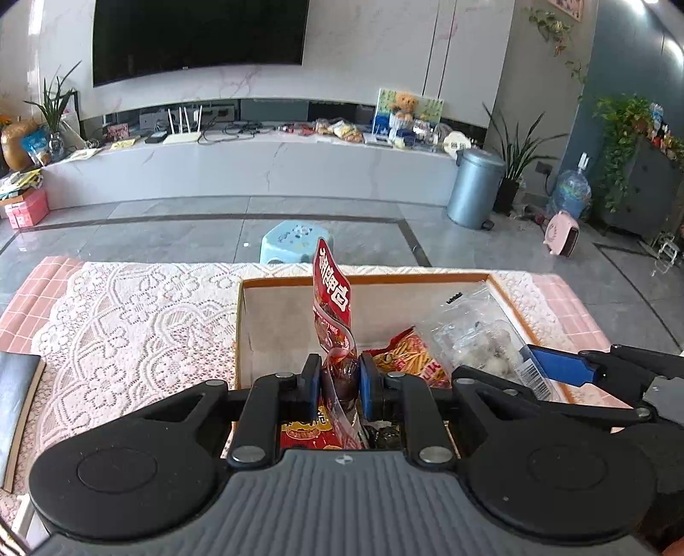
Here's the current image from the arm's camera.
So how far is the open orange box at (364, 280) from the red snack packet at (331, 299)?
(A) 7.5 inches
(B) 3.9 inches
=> A
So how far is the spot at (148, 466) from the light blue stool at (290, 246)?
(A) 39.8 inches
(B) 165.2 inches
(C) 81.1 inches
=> A
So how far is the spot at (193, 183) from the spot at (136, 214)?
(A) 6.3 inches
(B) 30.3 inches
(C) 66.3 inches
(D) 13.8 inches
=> D
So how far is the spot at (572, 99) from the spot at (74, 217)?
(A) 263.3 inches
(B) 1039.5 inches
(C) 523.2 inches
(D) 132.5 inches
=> D
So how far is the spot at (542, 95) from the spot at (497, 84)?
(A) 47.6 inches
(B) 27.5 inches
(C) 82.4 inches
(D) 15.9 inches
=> D
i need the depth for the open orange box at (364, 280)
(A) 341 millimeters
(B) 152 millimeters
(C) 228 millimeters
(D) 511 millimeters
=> A
